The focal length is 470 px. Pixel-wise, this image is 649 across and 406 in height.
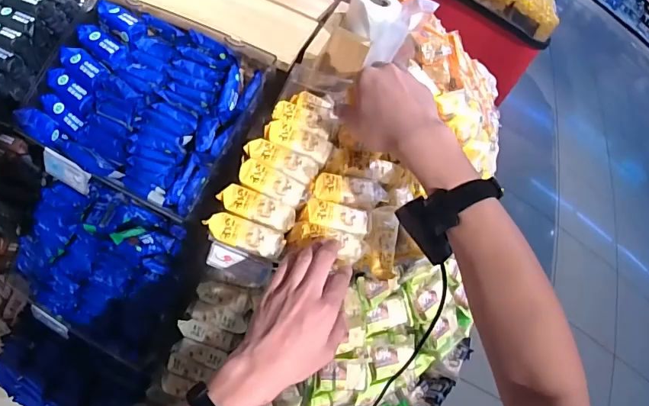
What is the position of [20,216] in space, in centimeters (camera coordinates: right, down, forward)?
(-51.3, 1.6, 67.6)

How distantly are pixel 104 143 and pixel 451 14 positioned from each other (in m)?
2.386

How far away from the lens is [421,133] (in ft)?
1.436

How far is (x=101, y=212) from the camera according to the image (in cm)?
69.1

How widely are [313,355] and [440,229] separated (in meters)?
0.173

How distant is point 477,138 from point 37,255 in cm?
71.6

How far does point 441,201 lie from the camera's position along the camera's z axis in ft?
1.368

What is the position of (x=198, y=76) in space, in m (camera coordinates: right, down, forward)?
(-0.161, -0.169, 0.587)

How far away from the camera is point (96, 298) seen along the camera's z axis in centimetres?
67.7

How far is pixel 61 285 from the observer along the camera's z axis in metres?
0.670

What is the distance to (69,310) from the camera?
66.9 cm

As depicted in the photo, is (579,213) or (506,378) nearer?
(506,378)

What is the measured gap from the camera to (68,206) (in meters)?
0.675

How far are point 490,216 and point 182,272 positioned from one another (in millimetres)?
477

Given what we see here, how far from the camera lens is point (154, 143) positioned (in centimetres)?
56.8

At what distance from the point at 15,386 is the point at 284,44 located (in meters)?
0.804

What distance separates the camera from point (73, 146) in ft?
1.812

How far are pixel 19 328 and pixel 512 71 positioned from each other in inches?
98.72

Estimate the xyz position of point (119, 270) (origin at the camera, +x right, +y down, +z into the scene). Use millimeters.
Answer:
(-320, 104, 679)
